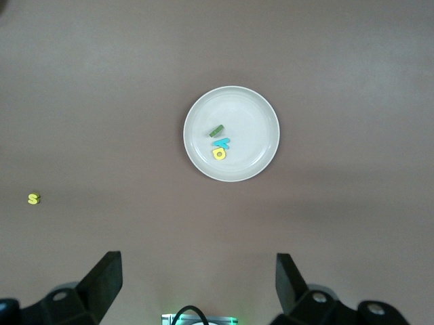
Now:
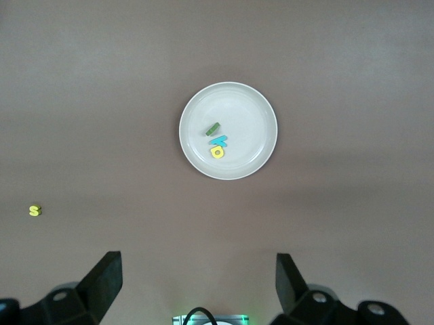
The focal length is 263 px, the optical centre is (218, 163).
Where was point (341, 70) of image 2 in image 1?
[345, 82]
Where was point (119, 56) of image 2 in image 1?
[130, 53]
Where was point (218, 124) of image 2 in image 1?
[221, 126]
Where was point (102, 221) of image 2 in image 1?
[100, 214]
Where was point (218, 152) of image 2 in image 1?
[220, 153]
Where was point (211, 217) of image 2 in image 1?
[209, 217]
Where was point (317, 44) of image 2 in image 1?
[323, 56]
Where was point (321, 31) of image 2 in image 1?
[328, 44]
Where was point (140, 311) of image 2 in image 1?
[130, 307]
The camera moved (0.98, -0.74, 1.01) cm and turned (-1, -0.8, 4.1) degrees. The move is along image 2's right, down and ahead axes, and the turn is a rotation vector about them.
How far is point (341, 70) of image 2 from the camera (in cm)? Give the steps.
Match in image 1: (345, 82)
Lens distortion: small
Without the rotation = (345, 82) rotated by (1, 0.8, -4.1) degrees = (344, 67)
Parallax in x = 344 - 341 = 3 px, too small to triangulate
Depth by eye ~ 52.2 cm
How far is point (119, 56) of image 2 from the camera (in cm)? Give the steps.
Match in image 1: (130, 53)
Lens distortion: small
Without the rotation = (130, 53) rotated by (1, 0.8, -4.1) degrees = (126, 55)
Parallax in x = 126 - 119 = 7 px, too small to triangulate
Depth by eye ~ 51.2 cm
